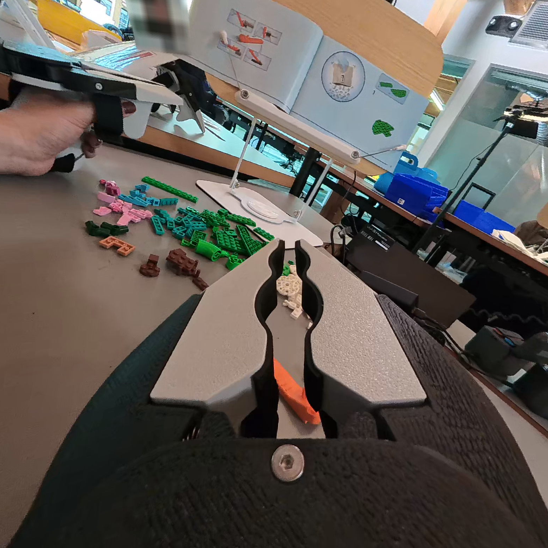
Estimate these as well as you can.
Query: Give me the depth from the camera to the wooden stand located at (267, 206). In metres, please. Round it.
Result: 0.54 metres
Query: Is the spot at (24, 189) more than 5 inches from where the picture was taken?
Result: yes
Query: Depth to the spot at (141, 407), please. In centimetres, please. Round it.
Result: 7 centimetres
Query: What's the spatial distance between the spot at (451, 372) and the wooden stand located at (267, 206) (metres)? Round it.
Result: 0.50 metres
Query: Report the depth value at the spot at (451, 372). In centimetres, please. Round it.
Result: 7 centimetres
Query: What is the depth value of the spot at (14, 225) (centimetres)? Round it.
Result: 24 centimetres
